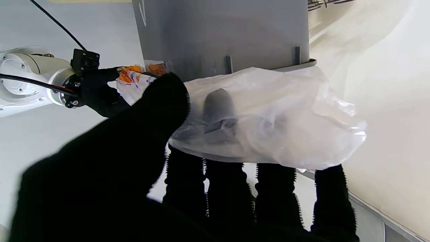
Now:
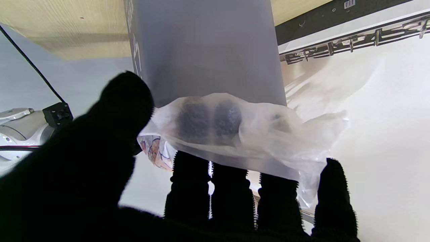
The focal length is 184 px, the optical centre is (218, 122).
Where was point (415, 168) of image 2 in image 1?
[428, 124]
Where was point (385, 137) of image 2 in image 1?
[403, 91]
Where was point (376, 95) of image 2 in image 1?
[400, 45]
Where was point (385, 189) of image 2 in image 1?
[393, 145]
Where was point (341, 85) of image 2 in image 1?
[362, 35]
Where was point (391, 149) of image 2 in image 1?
[406, 104]
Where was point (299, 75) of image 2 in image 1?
[315, 25]
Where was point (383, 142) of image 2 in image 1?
[399, 96]
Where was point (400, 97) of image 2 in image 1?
[427, 47]
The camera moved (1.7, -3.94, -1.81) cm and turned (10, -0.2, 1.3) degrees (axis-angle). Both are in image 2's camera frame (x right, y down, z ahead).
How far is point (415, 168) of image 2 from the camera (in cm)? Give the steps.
In image 1: (428, 124)
Lens distortion: too large to triangulate
Estimated depth ≈ 35.9 cm
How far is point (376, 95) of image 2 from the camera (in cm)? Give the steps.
In image 1: (400, 45)
Lens distortion: too large to triangulate
Estimated depth ≈ 40.5 cm
